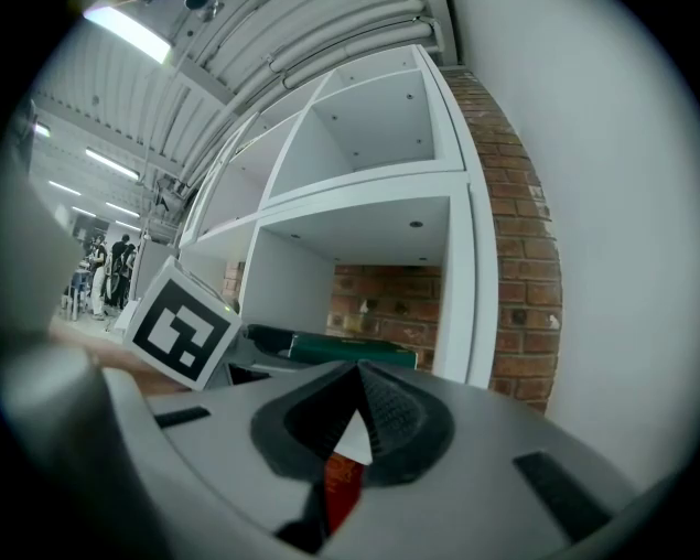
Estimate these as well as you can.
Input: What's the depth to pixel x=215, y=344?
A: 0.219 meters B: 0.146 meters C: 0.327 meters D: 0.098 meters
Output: D
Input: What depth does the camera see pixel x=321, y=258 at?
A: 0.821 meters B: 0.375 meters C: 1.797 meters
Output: B
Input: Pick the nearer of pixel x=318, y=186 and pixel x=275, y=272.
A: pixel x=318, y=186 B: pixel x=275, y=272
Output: A
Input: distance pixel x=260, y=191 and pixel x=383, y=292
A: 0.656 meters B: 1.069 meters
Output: A
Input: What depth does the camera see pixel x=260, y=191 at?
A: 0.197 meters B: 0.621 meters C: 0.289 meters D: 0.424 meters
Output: B
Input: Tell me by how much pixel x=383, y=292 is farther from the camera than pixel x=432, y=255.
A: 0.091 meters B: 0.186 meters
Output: B
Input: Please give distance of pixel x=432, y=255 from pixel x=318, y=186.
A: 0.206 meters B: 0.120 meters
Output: A
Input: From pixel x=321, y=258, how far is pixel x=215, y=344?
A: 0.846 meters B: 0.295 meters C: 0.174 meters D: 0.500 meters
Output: B
